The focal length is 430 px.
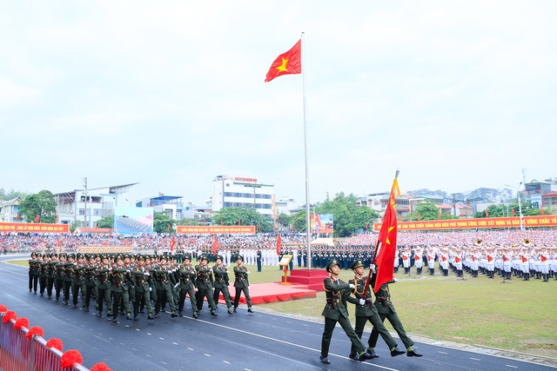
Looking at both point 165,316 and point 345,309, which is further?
point 165,316

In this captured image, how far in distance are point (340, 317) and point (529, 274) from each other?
1714cm

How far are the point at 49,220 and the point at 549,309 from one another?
7049cm

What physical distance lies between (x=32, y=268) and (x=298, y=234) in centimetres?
5079

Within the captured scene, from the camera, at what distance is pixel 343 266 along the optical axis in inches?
1150

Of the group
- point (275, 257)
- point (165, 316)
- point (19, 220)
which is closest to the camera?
point (165, 316)

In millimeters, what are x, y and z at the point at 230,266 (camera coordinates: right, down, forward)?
(-3579, 5998, 32125)

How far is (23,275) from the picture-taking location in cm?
2564

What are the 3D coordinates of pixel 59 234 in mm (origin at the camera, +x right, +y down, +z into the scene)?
(-27108, 6036, 53688)

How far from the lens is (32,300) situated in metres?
15.8

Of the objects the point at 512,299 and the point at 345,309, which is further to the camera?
the point at 512,299

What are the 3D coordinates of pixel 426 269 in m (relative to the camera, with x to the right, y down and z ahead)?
(9.08, 5.20, 26.69)

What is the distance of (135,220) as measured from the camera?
64750 mm

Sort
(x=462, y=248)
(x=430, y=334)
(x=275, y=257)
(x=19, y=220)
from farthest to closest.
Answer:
1. (x=19, y=220)
2. (x=275, y=257)
3. (x=462, y=248)
4. (x=430, y=334)

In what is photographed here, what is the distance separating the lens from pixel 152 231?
6606 centimetres

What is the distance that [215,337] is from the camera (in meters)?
9.26

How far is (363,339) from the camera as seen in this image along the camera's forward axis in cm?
911

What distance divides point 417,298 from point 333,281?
793 centimetres

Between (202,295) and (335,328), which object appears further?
(202,295)

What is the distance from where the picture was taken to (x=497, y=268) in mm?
21734

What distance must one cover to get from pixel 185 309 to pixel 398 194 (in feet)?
28.4

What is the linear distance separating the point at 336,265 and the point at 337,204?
6526 cm

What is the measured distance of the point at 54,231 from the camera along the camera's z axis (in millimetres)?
51844
